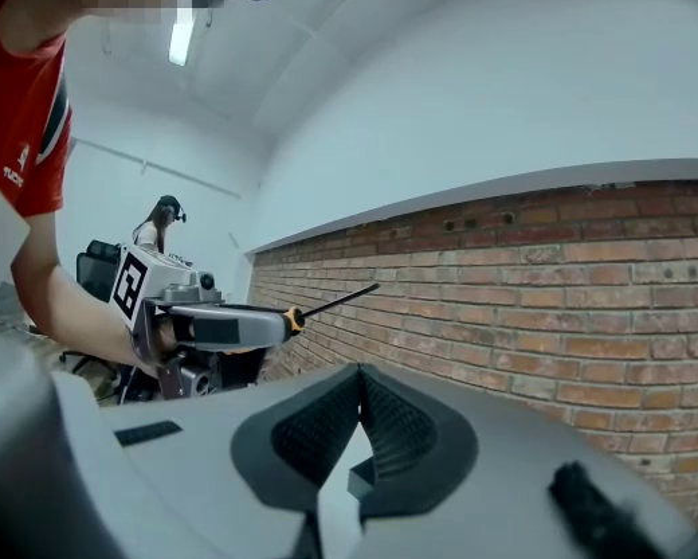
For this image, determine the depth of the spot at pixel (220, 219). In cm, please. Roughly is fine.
228 cm

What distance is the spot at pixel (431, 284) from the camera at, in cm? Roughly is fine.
67 cm

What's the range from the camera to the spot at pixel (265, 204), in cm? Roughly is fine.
205 cm

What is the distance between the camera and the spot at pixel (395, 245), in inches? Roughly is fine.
32 in

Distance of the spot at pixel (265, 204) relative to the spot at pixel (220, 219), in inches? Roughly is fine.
29 in

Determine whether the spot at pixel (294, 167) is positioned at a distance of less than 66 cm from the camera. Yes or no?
no

